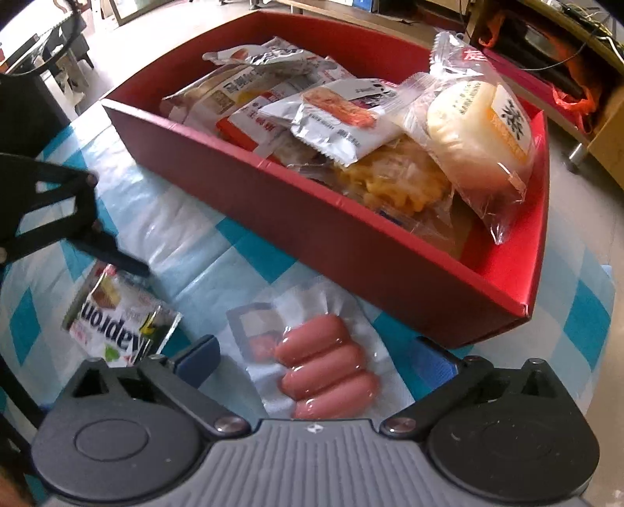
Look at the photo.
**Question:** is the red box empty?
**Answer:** No, it has several packaged foods in it.

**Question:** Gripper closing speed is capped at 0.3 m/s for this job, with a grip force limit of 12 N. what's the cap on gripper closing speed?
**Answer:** 0.3 m/s

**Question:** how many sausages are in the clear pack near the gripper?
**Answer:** three

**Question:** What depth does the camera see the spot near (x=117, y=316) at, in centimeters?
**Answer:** The spot near (x=117, y=316) sits about 13.5 cm away.

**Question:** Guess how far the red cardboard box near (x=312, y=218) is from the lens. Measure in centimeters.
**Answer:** Around 11.4 cm.

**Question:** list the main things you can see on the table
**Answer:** red box, packaged snacks, bagged bun, sausage pack, small printed packet, checked tablecloth

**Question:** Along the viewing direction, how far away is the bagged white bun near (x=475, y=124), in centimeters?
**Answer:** 10.1 cm from the camera.

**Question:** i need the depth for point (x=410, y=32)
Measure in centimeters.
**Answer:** Maybe 58.7 cm.

